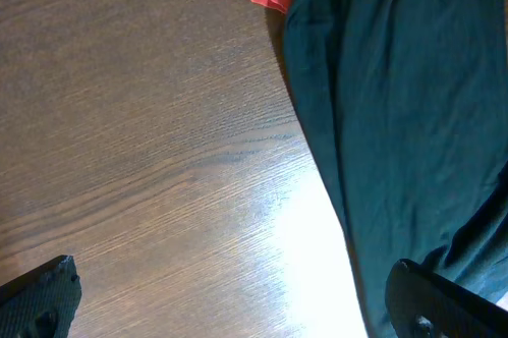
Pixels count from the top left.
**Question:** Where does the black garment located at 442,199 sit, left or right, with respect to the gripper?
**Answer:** right

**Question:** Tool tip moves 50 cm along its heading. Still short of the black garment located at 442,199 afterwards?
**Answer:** no

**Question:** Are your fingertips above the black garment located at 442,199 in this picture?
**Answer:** no

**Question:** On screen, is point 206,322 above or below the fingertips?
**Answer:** below

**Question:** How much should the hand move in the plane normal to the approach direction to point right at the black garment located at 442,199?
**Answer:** right: 21.4 cm; down: 11.1 cm

